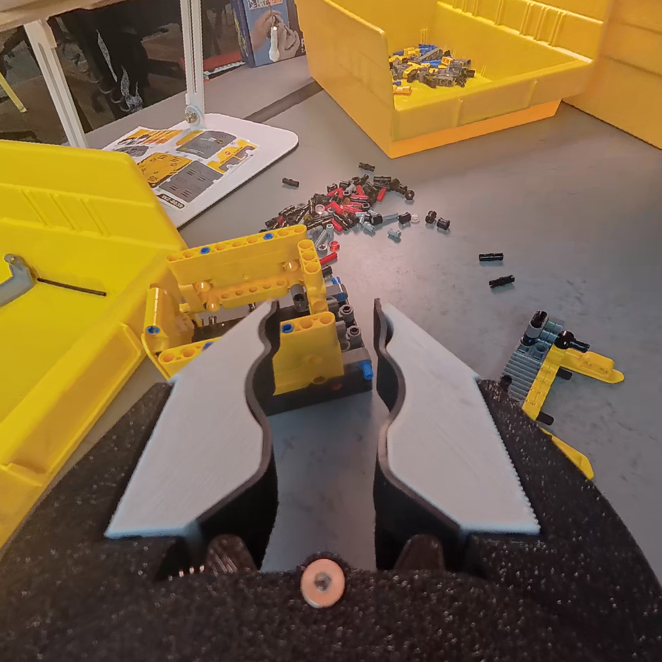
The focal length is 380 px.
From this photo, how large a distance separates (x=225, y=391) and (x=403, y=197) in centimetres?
29.0

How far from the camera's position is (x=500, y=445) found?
0.077m

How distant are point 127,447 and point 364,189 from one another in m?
0.312

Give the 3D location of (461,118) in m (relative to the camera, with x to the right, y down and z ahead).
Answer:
(0.118, -0.191, 0.346)

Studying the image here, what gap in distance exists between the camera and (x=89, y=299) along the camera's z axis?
0.917ft

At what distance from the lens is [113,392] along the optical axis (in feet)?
0.655

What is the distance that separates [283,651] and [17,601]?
3.9 centimetres

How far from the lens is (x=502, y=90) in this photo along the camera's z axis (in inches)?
13.42

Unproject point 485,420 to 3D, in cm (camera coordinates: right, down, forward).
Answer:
(3.4, 2.0, 8.3)

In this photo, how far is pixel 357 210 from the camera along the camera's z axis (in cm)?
31.8

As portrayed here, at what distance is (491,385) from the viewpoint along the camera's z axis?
0.093 m

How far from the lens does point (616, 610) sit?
0.169 ft

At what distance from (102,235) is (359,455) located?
209mm

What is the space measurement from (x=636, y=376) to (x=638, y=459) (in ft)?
0.165

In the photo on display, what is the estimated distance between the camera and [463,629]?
0.046m

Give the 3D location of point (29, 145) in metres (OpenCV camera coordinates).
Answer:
(-0.168, -0.103, 0.215)

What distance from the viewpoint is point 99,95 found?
91.83 inches

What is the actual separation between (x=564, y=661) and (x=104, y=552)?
0.213 ft
